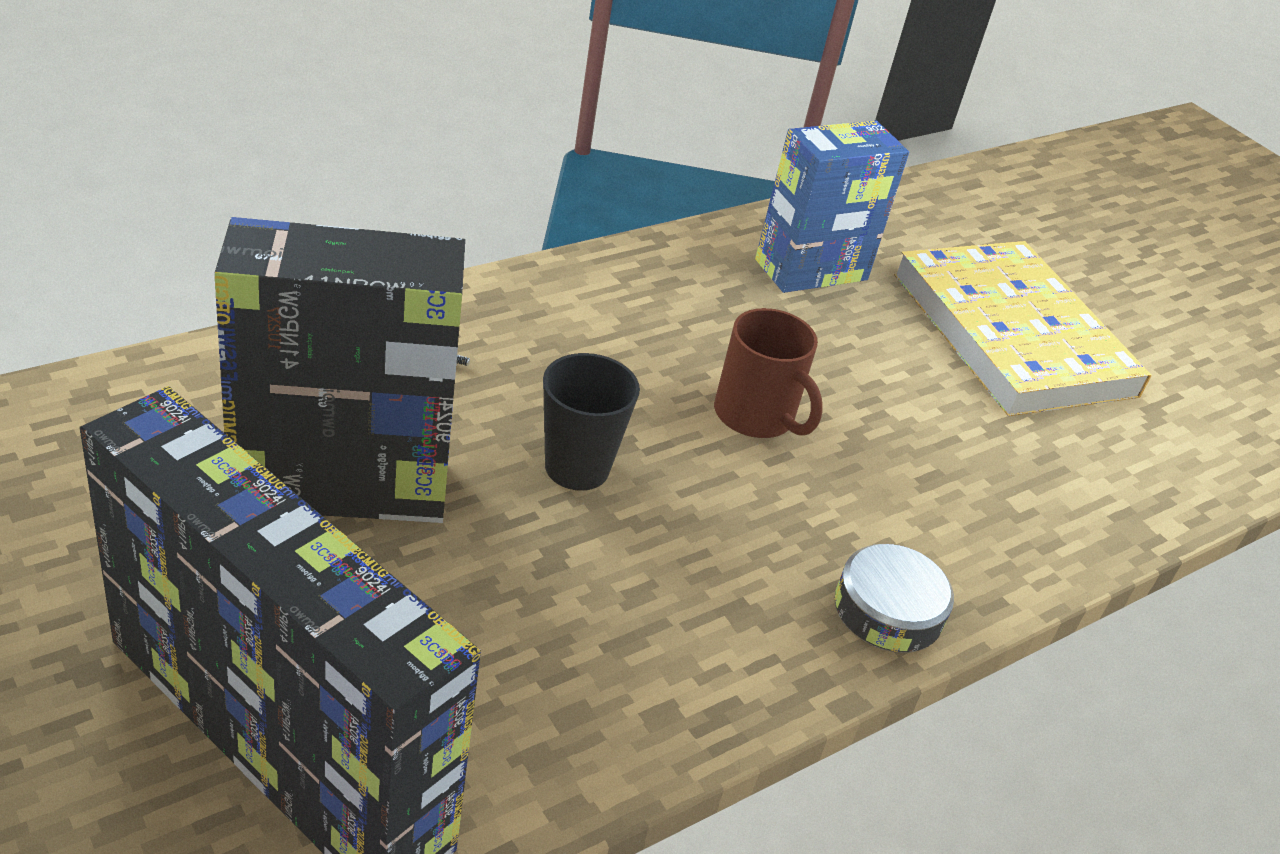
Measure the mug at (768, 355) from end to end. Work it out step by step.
Real size: about 11.1 cm
Edges: (768, 308), (768, 437)
Size in the image = 437 - 308 = 129 px
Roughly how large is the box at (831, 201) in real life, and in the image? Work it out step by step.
Real size: about 16.4 cm
Edges: (810, 288), (852, 123)
Size in the image = sqrt((852 - 810)^2 + (288 - 123)^2) = 170 px
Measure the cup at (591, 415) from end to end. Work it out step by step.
Real size: about 10.7 cm
Edges: (591, 353), (591, 488)
Size in the image = 488 - 353 = 135 px
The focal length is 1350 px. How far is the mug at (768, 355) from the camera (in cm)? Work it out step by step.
Depth = focal length * real size / size in the image = 1350 * 11.1 / 129 = 116.2 cm
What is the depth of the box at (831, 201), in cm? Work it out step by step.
Depth = focal length * real size / size in the image = 1350 * 16.4 / 170 = 130.2 cm
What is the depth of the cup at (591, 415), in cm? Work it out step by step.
Depth = focal length * real size / size in the image = 1350 * 10.7 / 135 = 107.0 cm
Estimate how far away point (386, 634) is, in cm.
70.0
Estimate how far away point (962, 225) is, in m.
1.49
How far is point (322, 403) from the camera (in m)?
0.95
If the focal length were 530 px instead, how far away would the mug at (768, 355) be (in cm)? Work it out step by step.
Depth = focal length * real size / size in the image = 530 * 11.1 / 129 = 45.6 cm
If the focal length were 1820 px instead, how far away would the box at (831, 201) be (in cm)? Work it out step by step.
Depth = focal length * real size / size in the image = 1820 * 16.4 / 170 = 175.6 cm
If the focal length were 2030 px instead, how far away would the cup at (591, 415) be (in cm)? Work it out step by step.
Depth = focal length * real size / size in the image = 2030 * 10.7 / 135 = 160.9 cm
